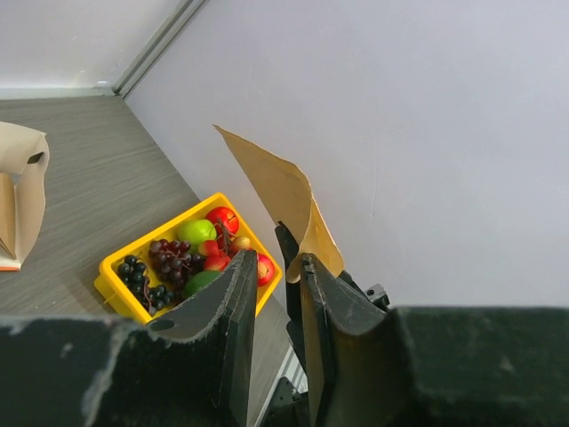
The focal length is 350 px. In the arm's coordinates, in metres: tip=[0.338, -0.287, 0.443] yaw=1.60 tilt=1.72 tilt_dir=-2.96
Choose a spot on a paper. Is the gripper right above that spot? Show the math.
Paper: at (24, 151)
Spot straight below the gripper: below the picture
Error right in the picture ≈ -0.153 m
Error up in the picture ≈ 0.291 m
Picture right, in the arm's axes = (cos(yaw), sin(yaw)) = (cos(1.60), sin(1.60)) = (-0.029, 1.000)
Picture up, in the arm's axes = (-sin(yaw), cos(yaw)) = (-1.000, -0.029)
Move = error right × picture right + error up × picture up = -0.153 × (-0.029, 1.000) + 0.291 × (-1.000, -0.029) = (-0.287, -0.161) m
New position = tip + move = (0.338, -0.287) + (-0.287, -0.161) = (0.051, -0.448) m
Length of the move = √((-0.287)² + (-0.161)²) = 0.329 m
Lined up (within 0.02 m)? 0.329 ≥ 0.02, so no
